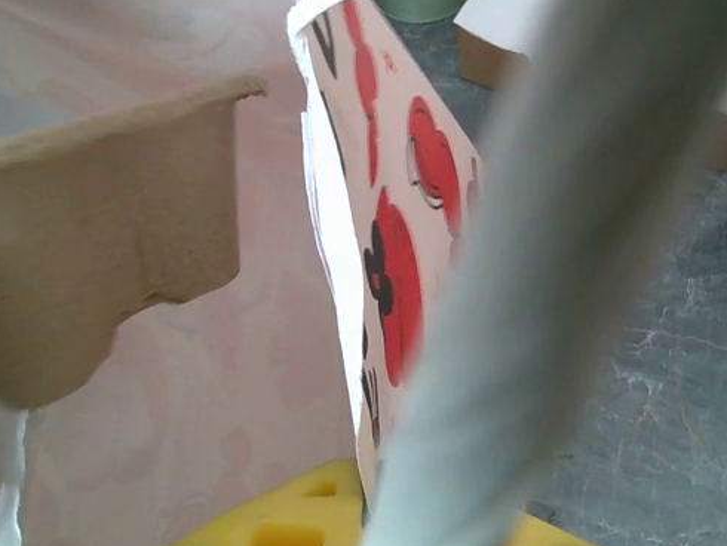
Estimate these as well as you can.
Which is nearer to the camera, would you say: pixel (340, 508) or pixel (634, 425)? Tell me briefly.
Looking at pixel (340, 508) and pixel (634, 425), what sits nearer the lens is pixel (340, 508).

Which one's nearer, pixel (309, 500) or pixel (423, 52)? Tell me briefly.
Depth-wise, of pixel (309, 500) and pixel (423, 52), the nearer is pixel (309, 500).

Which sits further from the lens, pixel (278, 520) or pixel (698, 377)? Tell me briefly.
Of the two, pixel (698, 377) and pixel (278, 520), the farther is pixel (698, 377).

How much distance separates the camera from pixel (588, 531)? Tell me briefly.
Relative to the camera, pixel (588, 531) sits at a depth of 338 millimetres.

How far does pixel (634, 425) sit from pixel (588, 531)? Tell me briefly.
Pixel (634, 425) lies at a distance from pixel (588, 531) of about 70 millimetres.

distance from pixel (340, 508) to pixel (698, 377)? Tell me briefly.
Straight-line distance, pixel (340, 508) to pixel (698, 377): 349 millimetres.

